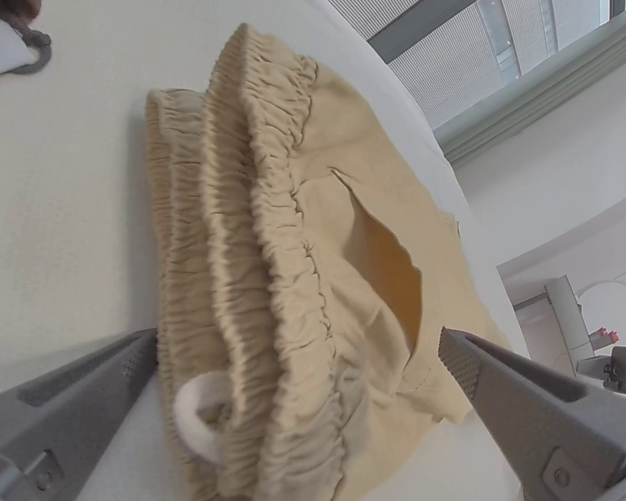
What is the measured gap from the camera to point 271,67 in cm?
8.1

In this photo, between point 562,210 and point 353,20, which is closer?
point 353,20

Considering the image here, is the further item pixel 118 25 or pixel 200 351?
pixel 118 25

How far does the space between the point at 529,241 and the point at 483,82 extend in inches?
40.74

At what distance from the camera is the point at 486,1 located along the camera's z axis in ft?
3.132

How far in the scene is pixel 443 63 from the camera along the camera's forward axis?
1.276m

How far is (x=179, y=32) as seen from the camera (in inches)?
5.35

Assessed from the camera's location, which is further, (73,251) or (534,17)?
(534,17)

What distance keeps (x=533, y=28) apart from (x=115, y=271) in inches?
78.90

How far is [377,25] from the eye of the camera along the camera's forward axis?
44.48 inches

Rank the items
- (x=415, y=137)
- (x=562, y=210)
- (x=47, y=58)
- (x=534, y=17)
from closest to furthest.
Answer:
(x=47, y=58) → (x=415, y=137) → (x=534, y=17) → (x=562, y=210)

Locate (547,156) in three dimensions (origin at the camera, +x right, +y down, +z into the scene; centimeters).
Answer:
(155.0, -53.8, 156.8)

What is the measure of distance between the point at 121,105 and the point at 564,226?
86.41 inches

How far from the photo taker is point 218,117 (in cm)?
7.8

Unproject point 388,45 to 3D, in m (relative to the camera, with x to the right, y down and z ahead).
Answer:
(0.370, -0.934, 1.141)

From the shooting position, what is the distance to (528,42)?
1.177 meters

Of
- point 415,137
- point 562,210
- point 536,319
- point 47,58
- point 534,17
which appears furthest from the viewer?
point 536,319

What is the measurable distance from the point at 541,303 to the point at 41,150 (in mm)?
2794

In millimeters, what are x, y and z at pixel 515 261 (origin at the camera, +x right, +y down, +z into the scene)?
(1347, 118, 1780)

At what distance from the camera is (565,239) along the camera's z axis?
165.3 cm

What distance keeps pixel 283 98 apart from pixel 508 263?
2.166 m

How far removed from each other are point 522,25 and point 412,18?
67.1cm

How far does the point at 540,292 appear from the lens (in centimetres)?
198.0
